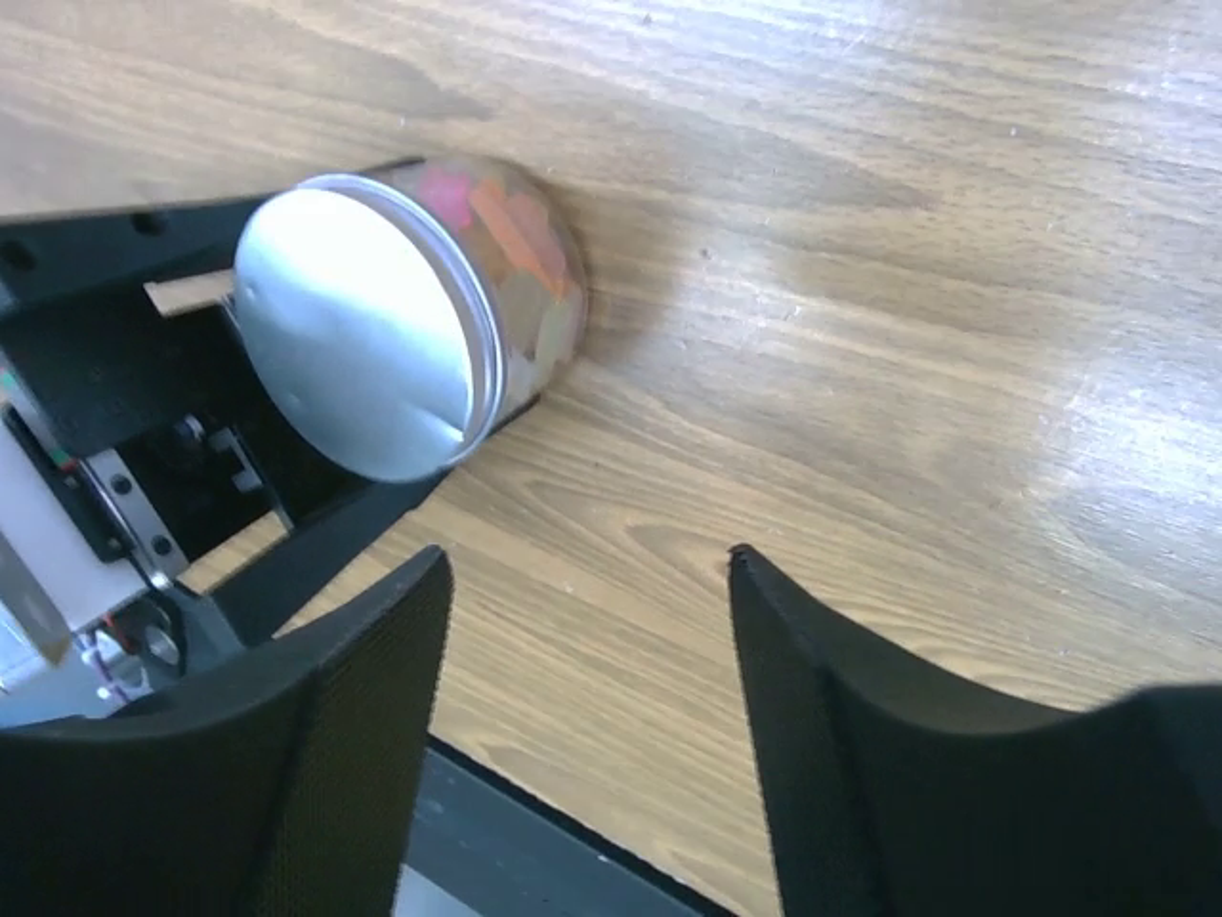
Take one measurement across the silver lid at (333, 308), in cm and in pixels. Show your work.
Actual size ≈ 8.5 cm
Edge pixels: (257, 212), (454, 461)
Size in pixels = sqrt((454 - 257)^2 + (461 - 212)^2) = 318 px
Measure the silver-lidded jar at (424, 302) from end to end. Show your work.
Actual size ≈ 10.3 cm
Edge pixels: (260, 379), (568, 235)
Size in pixels = sqrt((568 - 260)^2 + (379 - 235)^2) = 340 px
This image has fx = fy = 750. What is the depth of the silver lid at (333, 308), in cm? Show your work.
Depth = focal length * actual size / size in pixels = 750 * 8.5 / 318 = 20.0 cm
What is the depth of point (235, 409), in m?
0.243
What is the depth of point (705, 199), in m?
0.215
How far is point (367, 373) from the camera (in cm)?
20.6
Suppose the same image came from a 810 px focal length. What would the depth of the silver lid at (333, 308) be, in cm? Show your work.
Depth = focal length * actual size / size in pixels = 810 * 8.5 / 318 = 21.7 cm
